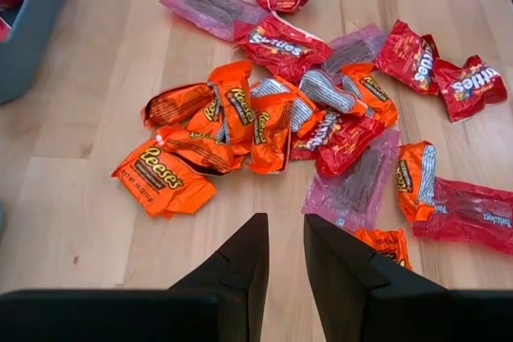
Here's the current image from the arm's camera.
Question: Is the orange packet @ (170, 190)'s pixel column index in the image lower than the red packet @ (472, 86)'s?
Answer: yes

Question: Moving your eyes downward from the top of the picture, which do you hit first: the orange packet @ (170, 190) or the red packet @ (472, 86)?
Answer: the red packet

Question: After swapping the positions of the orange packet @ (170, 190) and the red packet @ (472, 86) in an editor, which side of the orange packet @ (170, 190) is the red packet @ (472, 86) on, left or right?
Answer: left

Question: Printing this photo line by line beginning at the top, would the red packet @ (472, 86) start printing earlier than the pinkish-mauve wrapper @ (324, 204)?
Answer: yes

